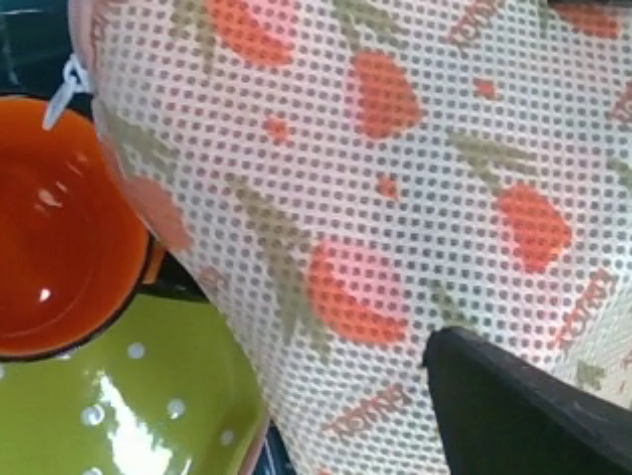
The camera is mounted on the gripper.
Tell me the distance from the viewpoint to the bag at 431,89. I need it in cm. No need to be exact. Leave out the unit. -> 20
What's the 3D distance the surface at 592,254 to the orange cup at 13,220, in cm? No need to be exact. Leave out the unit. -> 22
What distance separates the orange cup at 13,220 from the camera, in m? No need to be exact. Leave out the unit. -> 0.31
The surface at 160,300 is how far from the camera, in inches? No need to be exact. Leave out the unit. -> 13
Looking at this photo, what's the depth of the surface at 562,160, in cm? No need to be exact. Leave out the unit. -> 20
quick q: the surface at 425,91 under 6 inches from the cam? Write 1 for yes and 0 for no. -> 0
